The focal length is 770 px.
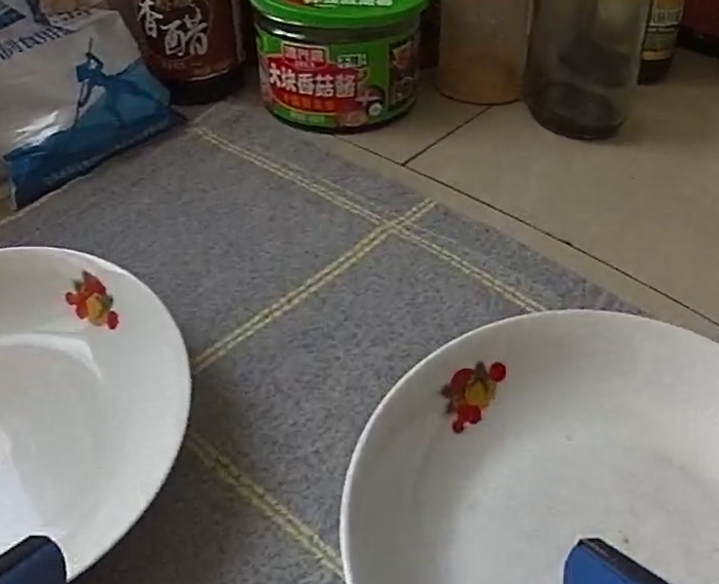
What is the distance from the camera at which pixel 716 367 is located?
269mm

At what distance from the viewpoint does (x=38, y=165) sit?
394 millimetres

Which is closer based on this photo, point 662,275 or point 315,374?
point 315,374

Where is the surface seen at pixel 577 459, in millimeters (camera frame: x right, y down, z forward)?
(79, 59, 265)

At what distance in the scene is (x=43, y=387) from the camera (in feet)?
0.95

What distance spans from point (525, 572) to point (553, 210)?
0.21 m

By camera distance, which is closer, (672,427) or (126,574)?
(126,574)

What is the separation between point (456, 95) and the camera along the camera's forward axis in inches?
18.73

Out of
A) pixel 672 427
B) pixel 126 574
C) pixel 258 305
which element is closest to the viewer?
pixel 126 574

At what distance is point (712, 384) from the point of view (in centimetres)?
26.8

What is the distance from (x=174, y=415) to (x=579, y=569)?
0.16 meters

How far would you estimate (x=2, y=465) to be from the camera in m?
0.26

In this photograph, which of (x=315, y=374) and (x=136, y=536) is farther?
(x=315, y=374)

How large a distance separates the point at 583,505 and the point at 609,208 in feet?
0.64

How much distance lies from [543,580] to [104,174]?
0.32 m

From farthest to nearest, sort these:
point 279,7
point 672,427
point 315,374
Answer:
point 279,7 → point 315,374 → point 672,427

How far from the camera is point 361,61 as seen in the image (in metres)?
0.41

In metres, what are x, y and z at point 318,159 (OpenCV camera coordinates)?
(-0.022, -0.073, 0.421)

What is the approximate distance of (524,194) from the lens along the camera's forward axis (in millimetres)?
402

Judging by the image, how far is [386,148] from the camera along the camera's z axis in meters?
0.43

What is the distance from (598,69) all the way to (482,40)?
0.247ft

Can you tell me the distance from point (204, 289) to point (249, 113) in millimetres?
158

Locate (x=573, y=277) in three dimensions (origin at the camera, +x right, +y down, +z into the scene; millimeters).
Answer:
(100, -8, 349)
